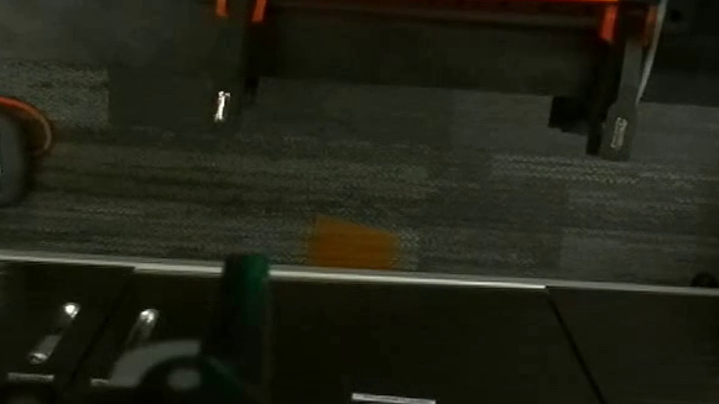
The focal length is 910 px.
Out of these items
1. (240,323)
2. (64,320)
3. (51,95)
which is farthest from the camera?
(51,95)

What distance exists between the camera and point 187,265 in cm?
130.2

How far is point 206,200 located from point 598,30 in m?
1.010

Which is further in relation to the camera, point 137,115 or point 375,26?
point 137,115

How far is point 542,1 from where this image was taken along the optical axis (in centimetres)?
53.2

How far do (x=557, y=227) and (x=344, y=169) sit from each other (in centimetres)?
35.1

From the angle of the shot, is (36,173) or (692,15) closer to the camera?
(692,15)

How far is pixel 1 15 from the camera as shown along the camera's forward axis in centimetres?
55.1

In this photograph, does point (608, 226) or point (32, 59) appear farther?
point (608, 226)

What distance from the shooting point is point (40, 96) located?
140.8cm

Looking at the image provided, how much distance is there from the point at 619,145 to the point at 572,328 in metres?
0.682

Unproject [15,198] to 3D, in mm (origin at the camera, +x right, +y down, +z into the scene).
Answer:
(-532, -6, 1397)

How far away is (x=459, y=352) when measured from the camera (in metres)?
1.097

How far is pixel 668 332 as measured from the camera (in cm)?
117.1

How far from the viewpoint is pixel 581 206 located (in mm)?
1438

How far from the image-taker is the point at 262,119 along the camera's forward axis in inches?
55.73

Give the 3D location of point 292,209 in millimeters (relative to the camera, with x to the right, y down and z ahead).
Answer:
(-108, 11, 1464)

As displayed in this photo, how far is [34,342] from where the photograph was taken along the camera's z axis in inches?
41.11

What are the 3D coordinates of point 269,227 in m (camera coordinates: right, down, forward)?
(-0.147, 0.041, 1.477)

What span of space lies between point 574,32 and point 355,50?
0.439 ft

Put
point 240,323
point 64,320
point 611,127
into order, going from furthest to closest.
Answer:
point 64,320, point 611,127, point 240,323

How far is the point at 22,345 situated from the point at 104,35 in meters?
0.596

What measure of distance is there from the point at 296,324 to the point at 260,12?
2.219 feet
